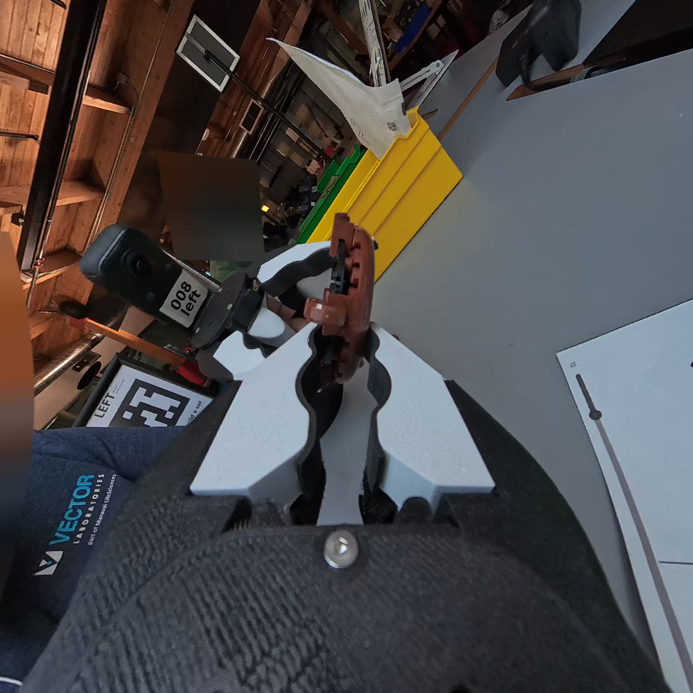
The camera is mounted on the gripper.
<question>Check whether point 574,453 lies at a greater depth than point 51,185. Reply YES or NO.</question>
<answer>NO.</answer>
<question>Give the depth of point 563,263 relative to the camera.</question>
<answer>19.5 centimetres.</answer>
<question>Could you figure out which of point 18,24 and point 421,52 is farther away?</question>
<answer>Point 421,52.</answer>
<question>What is the distance between the camera and point 626,579?</question>
<answer>10.6 centimetres.</answer>
<question>Checking: how far is point 600,14 from point 18,24?</question>
<answer>438.6 centimetres.</answer>
